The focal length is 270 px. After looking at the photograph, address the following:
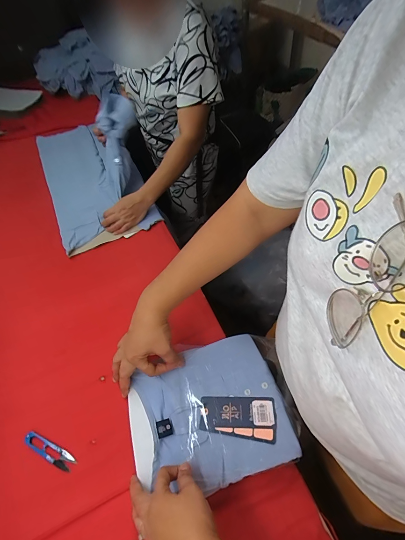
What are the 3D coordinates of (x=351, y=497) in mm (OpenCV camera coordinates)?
(257, 393, 470)

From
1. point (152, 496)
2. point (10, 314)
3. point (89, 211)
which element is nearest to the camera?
point (152, 496)

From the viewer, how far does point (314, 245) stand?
0.265m

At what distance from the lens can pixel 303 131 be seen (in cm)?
28.5

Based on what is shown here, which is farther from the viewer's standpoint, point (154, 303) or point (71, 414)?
point (71, 414)

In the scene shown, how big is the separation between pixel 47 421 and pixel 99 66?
1428 millimetres

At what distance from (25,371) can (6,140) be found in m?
1.044

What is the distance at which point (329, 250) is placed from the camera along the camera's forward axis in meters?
0.247

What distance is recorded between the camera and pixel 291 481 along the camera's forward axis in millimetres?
425

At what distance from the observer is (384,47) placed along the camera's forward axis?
0.628 feet

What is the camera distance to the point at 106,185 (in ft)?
2.783

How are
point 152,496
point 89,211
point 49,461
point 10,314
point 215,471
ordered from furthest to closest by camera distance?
point 89,211 → point 10,314 → point 49,461 → point 215,471 → point 152,496

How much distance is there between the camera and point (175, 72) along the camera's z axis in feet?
2.404

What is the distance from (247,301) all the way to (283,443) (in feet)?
3.166

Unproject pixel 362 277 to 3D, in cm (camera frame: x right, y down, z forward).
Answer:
(13.3, 0.6, 22.6)

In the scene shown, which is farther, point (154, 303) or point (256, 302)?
point (256, 302)

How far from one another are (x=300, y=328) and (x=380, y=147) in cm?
21.7

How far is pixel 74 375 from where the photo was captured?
1.799 feet

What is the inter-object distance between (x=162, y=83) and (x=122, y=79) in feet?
0.774

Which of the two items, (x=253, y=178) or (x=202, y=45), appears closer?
(x=253, y=178)

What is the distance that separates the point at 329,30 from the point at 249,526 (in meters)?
1.319

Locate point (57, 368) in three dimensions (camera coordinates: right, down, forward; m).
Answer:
(-0.297, 0.203, 0.558)

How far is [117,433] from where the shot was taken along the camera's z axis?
48.0cm
